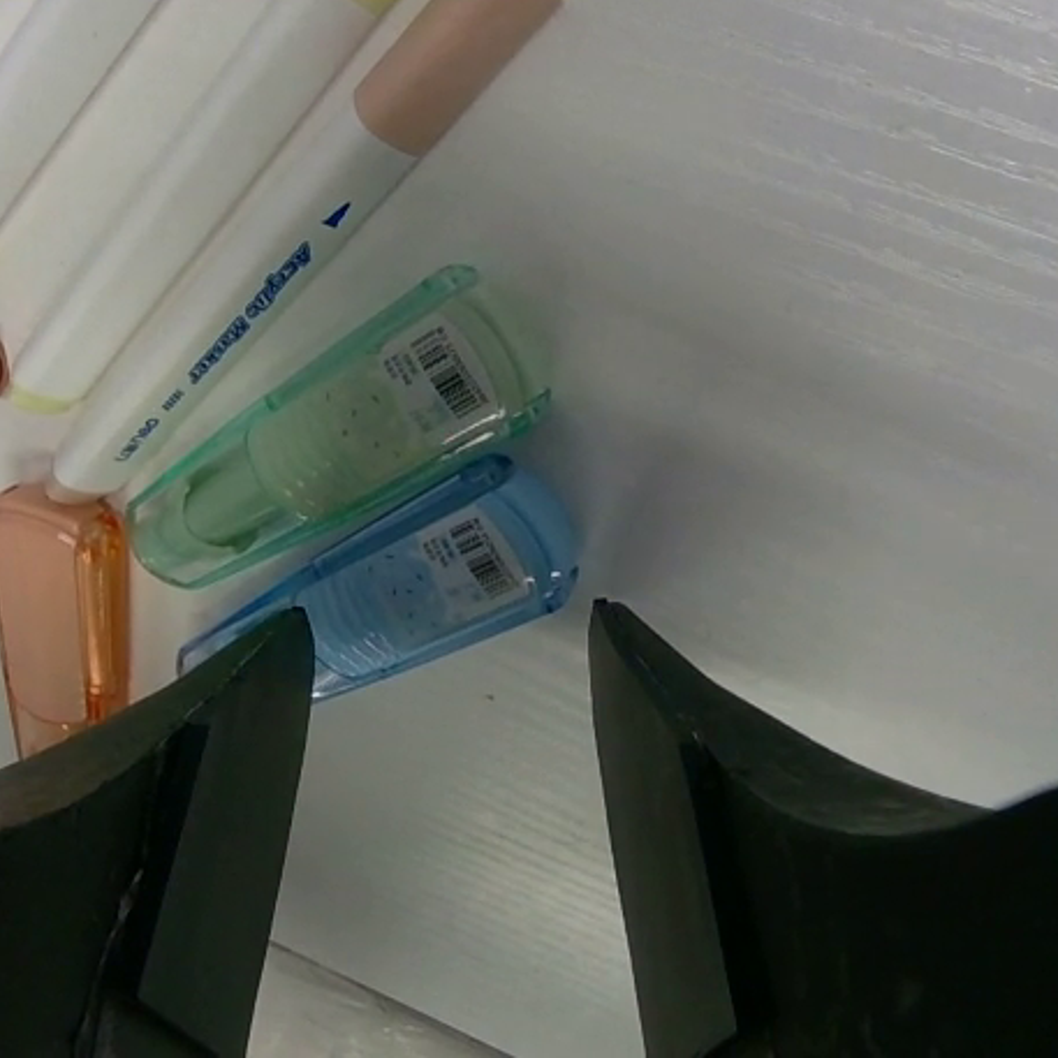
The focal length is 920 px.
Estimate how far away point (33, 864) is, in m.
0.06
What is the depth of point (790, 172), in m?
0.12
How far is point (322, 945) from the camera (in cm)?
21.4
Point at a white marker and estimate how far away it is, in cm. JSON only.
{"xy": [295, 223], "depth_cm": 13.7}
